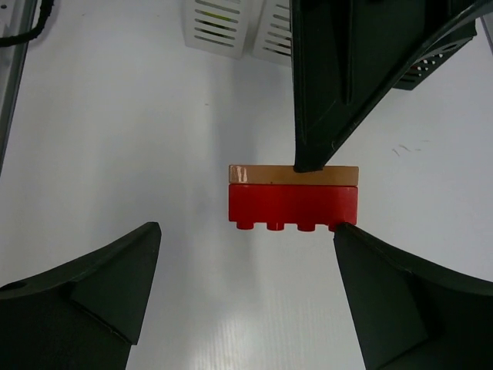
Tell me: is the larger red block near [306, 206] closer to or farther from the camera than the white container near [216, 23]?
closer
If the robot moves its gripper to the right, does the gripper move toward the larger red block near [306, 206]? Answer yes or no.
Yes
What vertical direction in the picture is the white container near [216, 23] from the larger red block near [306, 206], up or down?
up
